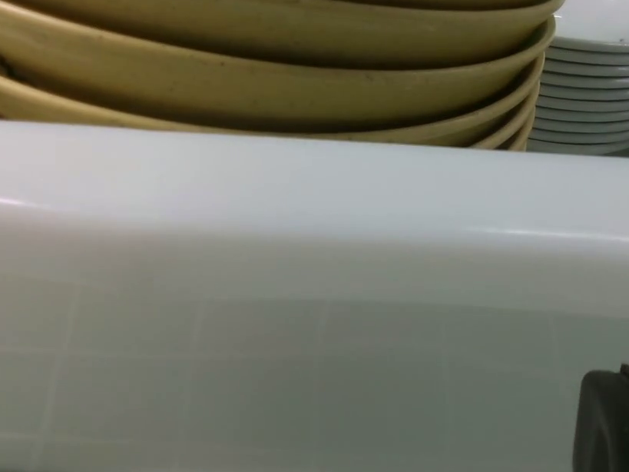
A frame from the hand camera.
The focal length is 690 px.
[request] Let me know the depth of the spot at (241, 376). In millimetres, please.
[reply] 170 millimetres.
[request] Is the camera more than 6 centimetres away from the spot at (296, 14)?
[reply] Yes.
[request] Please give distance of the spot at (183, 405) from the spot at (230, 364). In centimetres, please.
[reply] 3 centimetres.
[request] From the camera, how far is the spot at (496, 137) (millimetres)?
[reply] 202 millimetres.
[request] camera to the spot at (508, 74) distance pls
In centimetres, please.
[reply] 19 centimetres.
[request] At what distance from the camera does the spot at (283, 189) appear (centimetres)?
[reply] 13 centimetres.
